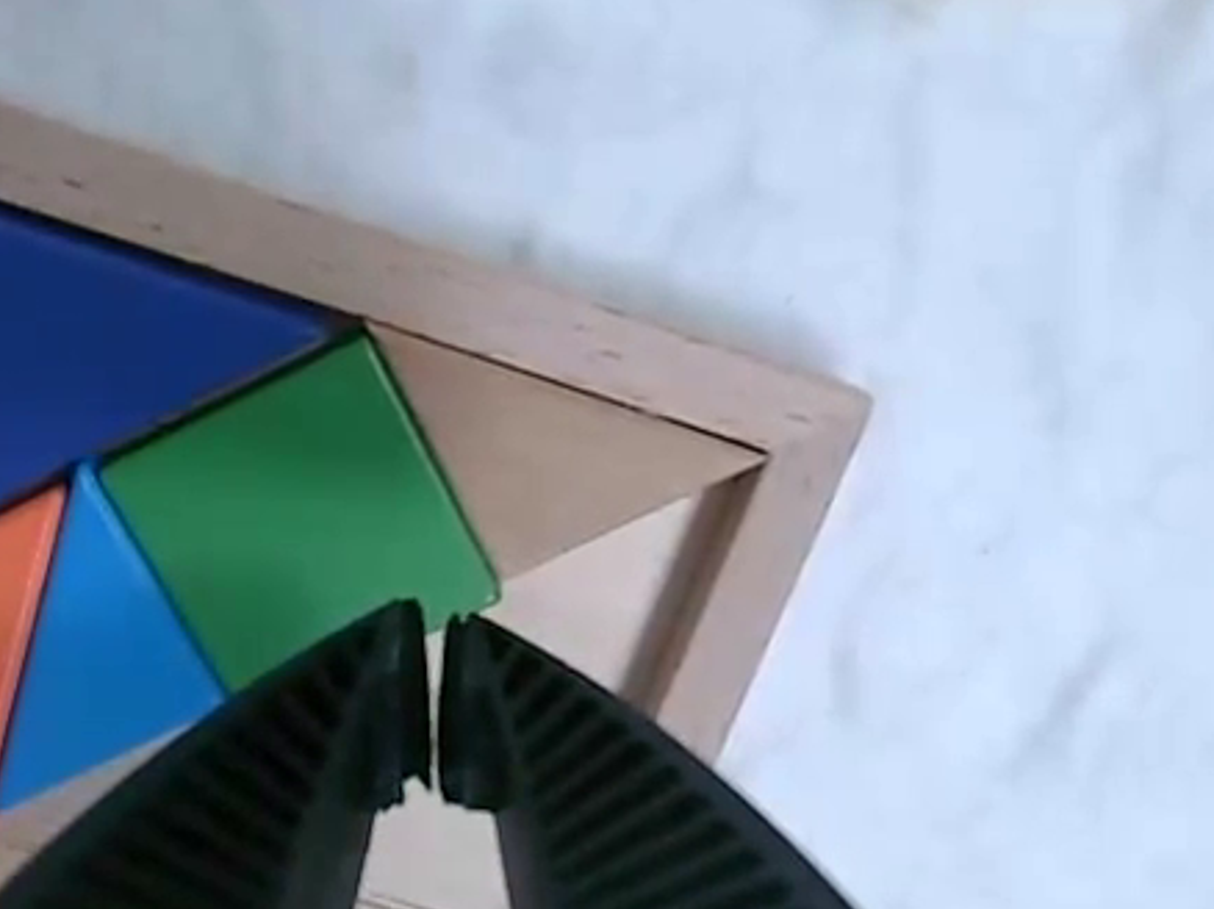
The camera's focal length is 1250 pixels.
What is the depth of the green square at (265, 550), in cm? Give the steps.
True size ≈ 3.6 cm
Edge pixels: (173, 599), (434, 463)
Size in the image = √((434 - 173)² + (599 - 463)²) = 294 px
Distance from the camera = focal length · true size / size in the image = 1250 · 3.6 / 294 = 15.3 cm
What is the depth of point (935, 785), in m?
0.170
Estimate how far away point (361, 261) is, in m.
0.145
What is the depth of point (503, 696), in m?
0.117
